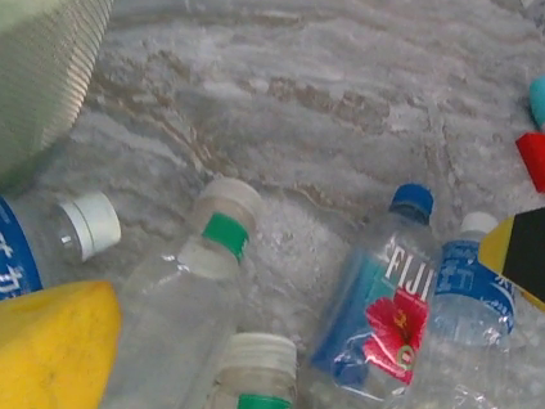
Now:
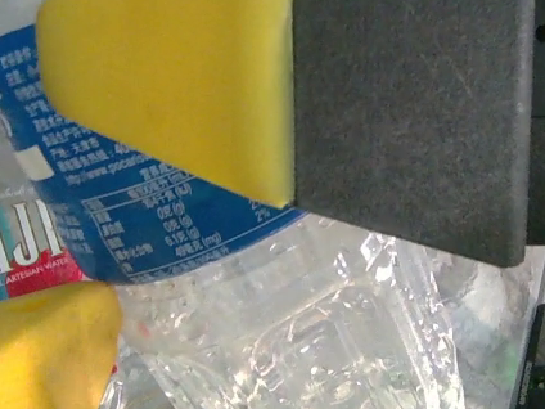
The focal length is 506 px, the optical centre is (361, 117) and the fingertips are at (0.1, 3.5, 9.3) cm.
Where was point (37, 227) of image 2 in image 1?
[423, 280]
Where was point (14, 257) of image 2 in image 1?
[406, 284]
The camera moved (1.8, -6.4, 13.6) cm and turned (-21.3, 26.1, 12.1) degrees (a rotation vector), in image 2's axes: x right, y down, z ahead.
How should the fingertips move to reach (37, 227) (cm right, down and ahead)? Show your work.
In image 1: (423, 280)
Lens distortion: small
Corrected for the turn = (423, 280) rotated by (21.3, -26.1, -12.1) degrees = (200, 96)
Parallax in x = 200 − 37 = 163 px
Pixels from centre = 200 − 361 = -161 px
Depth = (focal length × move right − pixels from centre × move ahead) ÷ parallax = (506 × 1.8 − (-161) × 13.6) ÷ 163 = (910.8 − (-2189.6)) ÷ 163 = 3100.4 ÷ 163 = 19.0 cm
Right of the camera ≈ -12.3 cm
Down from the camera ≈ 4.2 cm
From the fingertips = (right, down, depth) − fingertips = (-12.3, 4.2, 19.0) − (0.1, 3.5, 9.3) = (-12.4, 0.7, 9.7) cm
Between the fingers? no
